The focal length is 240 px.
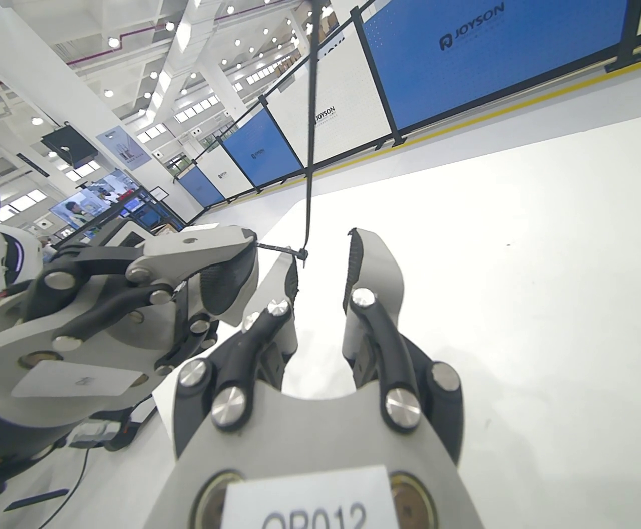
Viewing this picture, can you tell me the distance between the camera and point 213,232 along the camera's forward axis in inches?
4.64

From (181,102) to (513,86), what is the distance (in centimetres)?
610.3

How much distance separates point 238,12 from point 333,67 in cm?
480.3

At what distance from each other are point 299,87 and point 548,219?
2.723 metres

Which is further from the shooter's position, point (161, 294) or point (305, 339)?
point (305, 339)

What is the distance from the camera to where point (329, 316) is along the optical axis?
0.308 m

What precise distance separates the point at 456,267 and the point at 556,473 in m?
0.176

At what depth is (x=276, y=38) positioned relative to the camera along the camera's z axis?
5334 mm

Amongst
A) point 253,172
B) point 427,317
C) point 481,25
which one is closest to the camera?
point 427,317

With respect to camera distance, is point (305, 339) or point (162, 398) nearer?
point (305, 339)

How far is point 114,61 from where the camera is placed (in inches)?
160.63

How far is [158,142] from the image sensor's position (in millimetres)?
4949

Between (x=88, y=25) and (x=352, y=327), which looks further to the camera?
(x=88, y=25)

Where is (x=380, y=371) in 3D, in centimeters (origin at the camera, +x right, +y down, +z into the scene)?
(1.6, 3.5, 6.6)

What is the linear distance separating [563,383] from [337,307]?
216 mm

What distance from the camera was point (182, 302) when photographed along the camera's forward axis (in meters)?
0.140

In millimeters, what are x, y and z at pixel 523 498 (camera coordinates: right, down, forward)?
(116, 145, 130)

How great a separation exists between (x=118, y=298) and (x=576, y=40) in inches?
93.93

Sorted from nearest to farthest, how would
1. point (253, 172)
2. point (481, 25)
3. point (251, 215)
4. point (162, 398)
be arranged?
point (162, 398), point (481, 25), point (251, 215), point (253, 172)

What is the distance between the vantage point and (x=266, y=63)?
5.293 meters

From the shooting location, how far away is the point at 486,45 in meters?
1.531

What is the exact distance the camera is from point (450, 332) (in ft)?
0.713

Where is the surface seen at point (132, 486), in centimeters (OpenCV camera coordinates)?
(-95.9, 116.8, 108.3)
